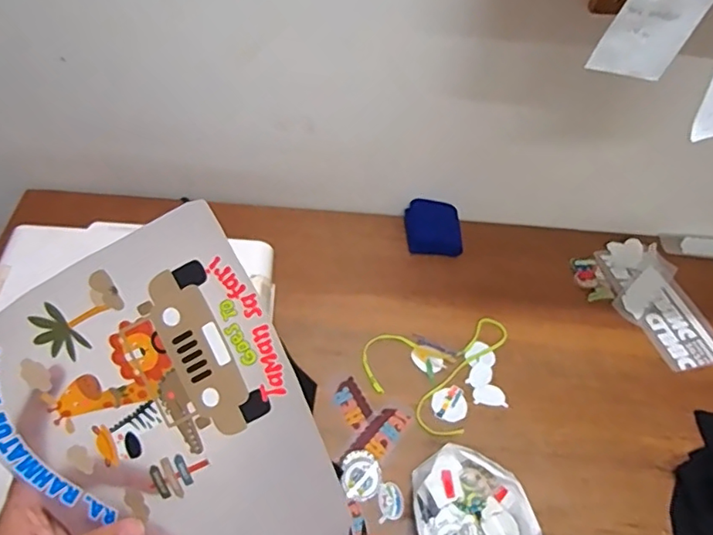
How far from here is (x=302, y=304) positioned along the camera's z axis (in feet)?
3.304

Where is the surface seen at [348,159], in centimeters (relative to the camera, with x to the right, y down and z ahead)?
(-1.8, -21.6, 109.1)

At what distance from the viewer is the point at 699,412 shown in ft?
3.256

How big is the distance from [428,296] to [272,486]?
0.792 m

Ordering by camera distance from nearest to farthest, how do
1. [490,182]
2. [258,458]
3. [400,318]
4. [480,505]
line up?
[258,458], [480,505], [400,318], [490,182]

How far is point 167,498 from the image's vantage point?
0.320 metres

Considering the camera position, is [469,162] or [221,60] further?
[469,162]

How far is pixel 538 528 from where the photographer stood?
2.597 ft

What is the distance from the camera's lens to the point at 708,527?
0.813 m

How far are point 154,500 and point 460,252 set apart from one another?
89.2cm

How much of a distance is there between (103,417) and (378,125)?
0.836 m

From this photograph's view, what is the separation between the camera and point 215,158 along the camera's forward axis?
1.042m

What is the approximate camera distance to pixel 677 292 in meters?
1.158

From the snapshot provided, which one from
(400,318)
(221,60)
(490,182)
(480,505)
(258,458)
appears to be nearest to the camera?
(258,458)

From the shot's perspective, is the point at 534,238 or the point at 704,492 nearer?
the point at 704,492

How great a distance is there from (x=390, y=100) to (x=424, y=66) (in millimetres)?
85

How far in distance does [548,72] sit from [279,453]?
0.893m

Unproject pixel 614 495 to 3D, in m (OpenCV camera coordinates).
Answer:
(0.398, 0.353, 0.880)

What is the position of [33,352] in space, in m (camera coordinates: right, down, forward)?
(-0.194, 0.051, 0.312)

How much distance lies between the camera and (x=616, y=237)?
123.0 centimetres

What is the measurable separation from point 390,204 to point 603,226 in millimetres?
466

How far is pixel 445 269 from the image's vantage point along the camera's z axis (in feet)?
3.622

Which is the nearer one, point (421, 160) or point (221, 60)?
point (221, 60)
